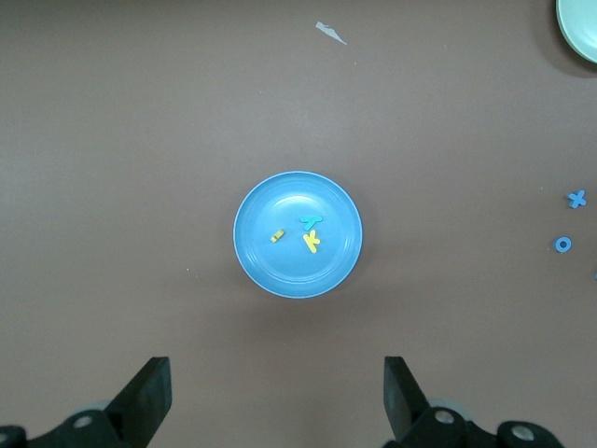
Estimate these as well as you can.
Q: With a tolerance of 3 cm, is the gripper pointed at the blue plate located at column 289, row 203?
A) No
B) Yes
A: A)
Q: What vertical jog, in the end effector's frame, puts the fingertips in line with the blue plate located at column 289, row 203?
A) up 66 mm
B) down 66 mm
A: A)
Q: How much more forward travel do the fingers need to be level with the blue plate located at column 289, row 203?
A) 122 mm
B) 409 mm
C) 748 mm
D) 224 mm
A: B)
